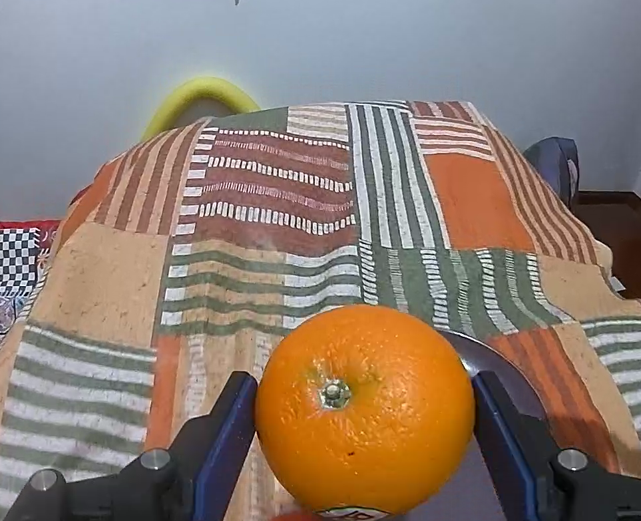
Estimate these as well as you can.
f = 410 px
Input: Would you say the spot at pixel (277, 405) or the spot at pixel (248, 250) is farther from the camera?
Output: spot at pixel (248, 250)
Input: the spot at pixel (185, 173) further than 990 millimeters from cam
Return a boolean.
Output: False
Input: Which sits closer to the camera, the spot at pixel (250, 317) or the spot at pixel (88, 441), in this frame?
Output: spot at pixel (88, 441)
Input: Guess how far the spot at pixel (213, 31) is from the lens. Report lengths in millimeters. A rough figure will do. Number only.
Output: 1013
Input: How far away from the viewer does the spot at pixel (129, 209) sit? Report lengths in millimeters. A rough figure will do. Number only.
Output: 396
